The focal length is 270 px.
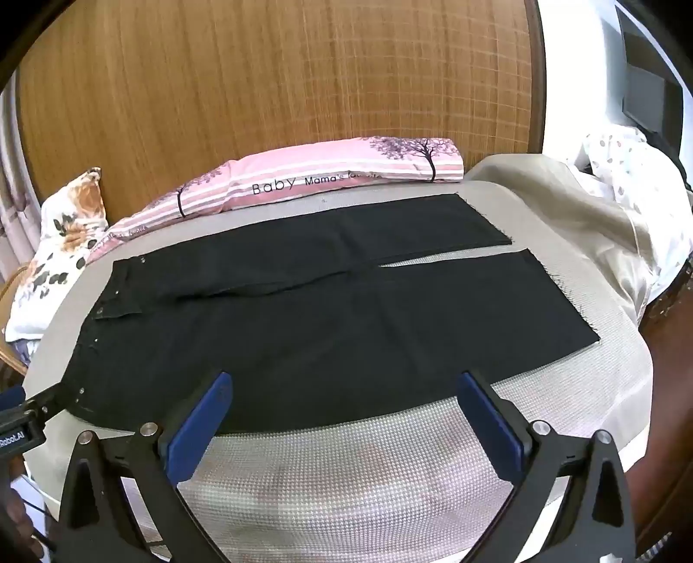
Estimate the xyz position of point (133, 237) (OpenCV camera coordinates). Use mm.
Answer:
(-568, -153, 541)

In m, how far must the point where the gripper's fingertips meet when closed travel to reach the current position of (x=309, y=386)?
0.128

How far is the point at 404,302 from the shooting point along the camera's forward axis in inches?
12.20

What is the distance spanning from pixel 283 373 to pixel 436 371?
0.151 meters

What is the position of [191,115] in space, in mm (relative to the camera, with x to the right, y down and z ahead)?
(-418, -488, 516)

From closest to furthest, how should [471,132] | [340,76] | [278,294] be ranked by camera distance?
[278,294]
[340,76]
[471,132]

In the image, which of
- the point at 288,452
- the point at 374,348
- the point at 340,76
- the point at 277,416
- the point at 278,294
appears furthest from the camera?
the point at 340,76

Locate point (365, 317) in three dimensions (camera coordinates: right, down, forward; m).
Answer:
(0.023, 0.026, 0.299)

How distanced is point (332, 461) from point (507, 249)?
0.393 meters

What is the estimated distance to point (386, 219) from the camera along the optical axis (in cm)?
45.1

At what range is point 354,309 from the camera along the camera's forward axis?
309mm

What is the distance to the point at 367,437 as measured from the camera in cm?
19.7

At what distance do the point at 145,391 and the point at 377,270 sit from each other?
13.25 inches

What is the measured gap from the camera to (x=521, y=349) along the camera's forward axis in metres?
0.241

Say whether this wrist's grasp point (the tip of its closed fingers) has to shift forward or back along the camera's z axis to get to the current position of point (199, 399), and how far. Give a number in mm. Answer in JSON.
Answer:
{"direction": "back", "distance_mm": 49}

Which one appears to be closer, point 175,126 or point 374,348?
point 374,348

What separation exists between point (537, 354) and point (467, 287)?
0.413ft

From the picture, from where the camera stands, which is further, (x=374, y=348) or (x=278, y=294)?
(x=278, y=294)

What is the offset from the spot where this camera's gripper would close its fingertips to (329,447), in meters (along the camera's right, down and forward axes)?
(-0.013, 0.089, 0.064)

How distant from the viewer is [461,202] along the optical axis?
1.627 ft

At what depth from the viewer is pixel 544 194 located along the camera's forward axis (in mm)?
521

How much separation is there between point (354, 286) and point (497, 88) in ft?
2.347

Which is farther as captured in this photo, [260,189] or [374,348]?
[260,189]

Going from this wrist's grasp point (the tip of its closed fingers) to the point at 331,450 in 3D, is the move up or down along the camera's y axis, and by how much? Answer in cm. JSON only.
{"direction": "down", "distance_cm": 9.0}

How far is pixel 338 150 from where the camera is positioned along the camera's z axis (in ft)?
1.730

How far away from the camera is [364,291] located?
1.079ft

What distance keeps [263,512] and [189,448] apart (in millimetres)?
147
